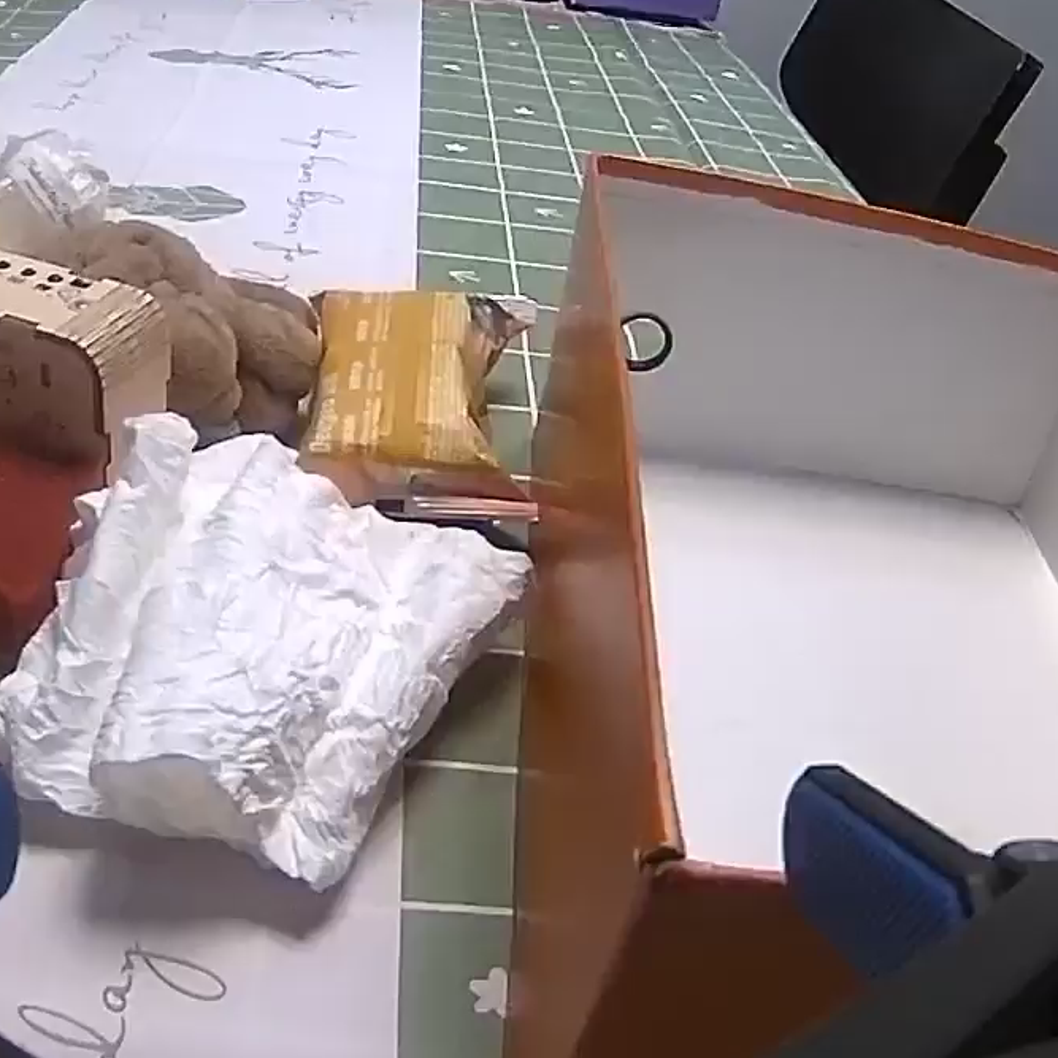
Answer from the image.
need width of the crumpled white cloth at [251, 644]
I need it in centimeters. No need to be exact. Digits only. 10
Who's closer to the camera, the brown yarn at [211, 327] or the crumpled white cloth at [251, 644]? crumpled white cloth
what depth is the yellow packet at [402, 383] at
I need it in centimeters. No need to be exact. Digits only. 41
